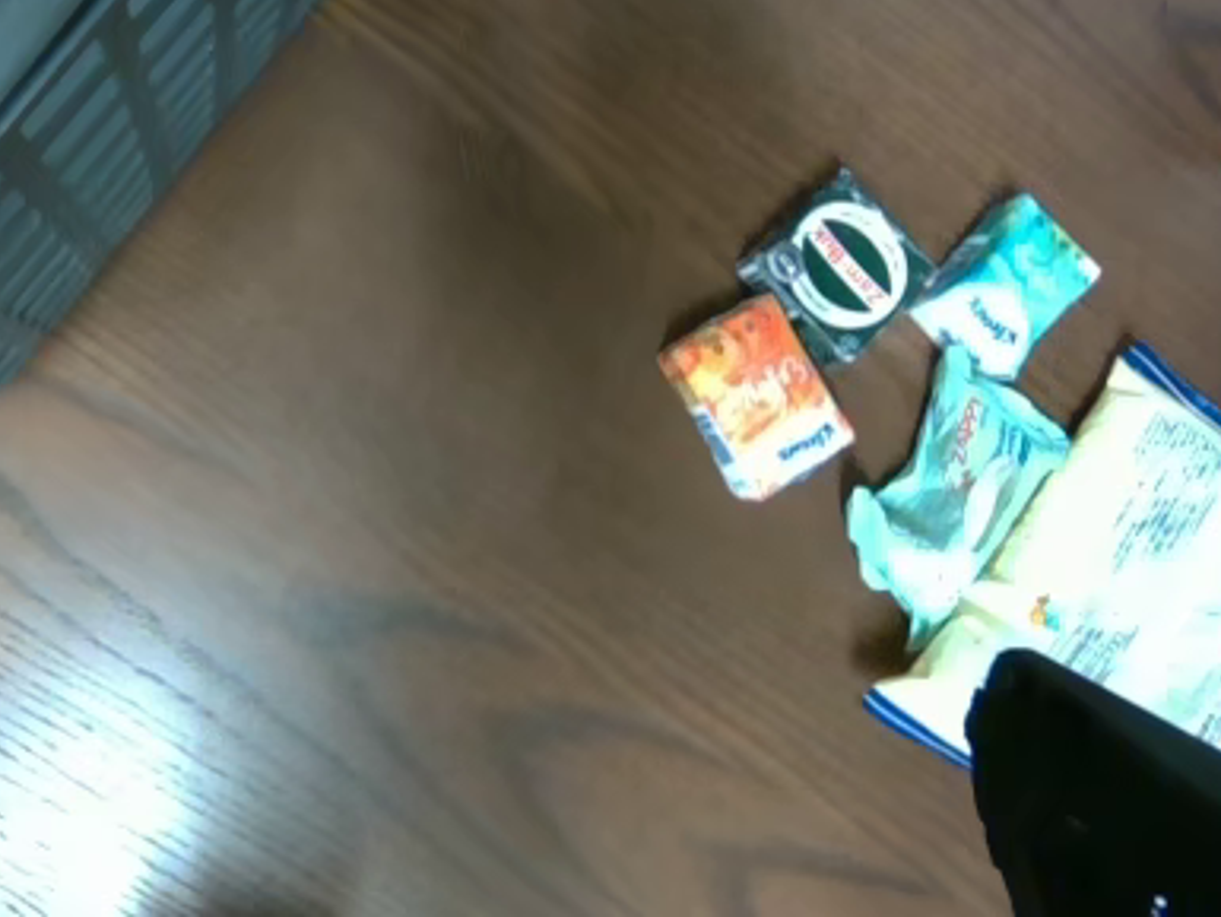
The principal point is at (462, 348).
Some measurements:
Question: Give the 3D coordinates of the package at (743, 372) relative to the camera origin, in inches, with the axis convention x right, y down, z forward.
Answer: 4.6, 0.4, 16.9

